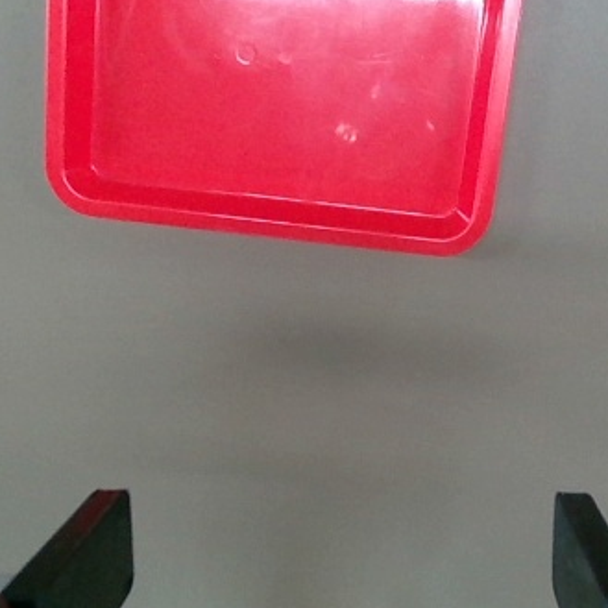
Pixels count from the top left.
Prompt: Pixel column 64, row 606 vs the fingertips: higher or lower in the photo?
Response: In the photo, pixel column 64, row 606 appears lower than the fingertips.

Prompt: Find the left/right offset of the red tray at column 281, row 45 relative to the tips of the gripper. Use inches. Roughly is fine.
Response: Just about 3 inches left.

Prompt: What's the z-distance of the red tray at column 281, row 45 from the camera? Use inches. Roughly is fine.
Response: 21 inches.

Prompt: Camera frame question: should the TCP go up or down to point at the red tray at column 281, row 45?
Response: Go up to aim at the red tray at column 281, row 45.

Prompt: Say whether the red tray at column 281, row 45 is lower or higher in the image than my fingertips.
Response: In the image, the red tray at column 281, row 45 appears higher than the fingertips.

